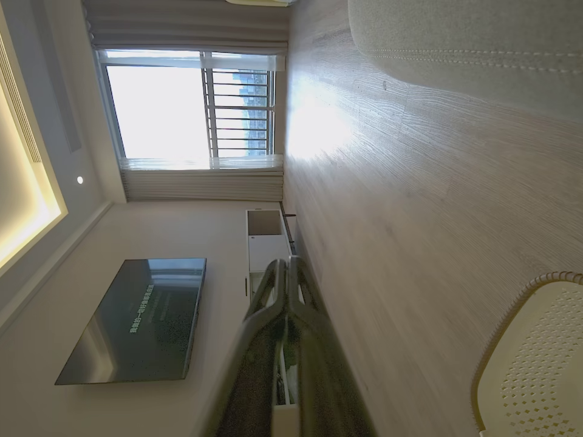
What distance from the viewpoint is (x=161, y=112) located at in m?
3.475

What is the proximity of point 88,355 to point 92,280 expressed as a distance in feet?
2.995

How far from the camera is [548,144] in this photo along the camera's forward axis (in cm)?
48.9

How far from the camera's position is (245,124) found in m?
3.696

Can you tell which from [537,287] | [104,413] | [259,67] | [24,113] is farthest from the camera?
[259,67]

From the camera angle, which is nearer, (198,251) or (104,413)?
(104,413)

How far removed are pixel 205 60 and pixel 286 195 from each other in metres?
1.743

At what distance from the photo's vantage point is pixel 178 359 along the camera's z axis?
5.811 feet

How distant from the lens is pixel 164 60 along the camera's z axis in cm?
319.1

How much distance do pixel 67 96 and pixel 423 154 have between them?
11.618 feet

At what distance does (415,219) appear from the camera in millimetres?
897

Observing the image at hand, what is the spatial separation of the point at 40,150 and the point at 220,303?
84.54 inches

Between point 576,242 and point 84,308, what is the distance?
2.732 metres

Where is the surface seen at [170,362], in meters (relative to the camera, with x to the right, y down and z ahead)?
(-0.714, 0.852, 1.748)

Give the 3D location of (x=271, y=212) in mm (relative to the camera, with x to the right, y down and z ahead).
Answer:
(-187, -56, 2827)

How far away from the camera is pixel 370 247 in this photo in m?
1.236

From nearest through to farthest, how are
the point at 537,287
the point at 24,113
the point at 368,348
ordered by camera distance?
the point at 537,287 < the point at 368,348 < the point at 24,113

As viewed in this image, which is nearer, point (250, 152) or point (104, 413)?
point (104, 413)

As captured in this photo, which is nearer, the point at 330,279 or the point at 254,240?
the point at 330,279

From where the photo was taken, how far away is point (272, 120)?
3.656 meters

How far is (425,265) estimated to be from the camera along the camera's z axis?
85.5cm

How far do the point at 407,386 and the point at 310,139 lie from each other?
5.691 feet

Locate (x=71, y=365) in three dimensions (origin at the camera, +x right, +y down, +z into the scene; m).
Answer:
(-1.288, 0.866, 1.700)
